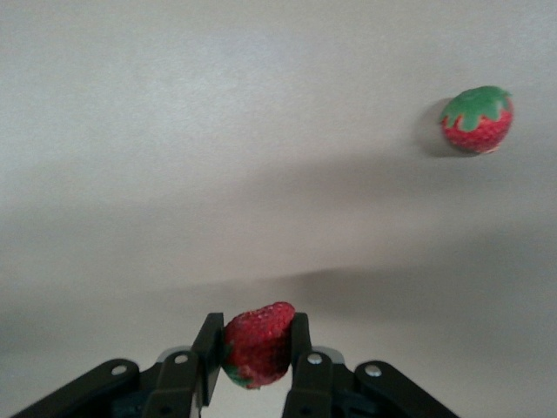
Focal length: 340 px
- I want to know how far pixel (216, 262) is from the camera.
- 219 mm
- Looking at this photo, what's the depth of pixel (192, 239)?
- 217 mm
- Which of pixel (92, 67) or pixel (76, 291) is the shorter distance from the camera?
- pixel (92, 67)
- Tell me which of pixel (247, 392) and pixel (82, 121) is more distant from the lens.
- pixel (247, 392)
- In this image, is pixel (38, 339) over 500 mm away from the camera? Yes or no?
- no
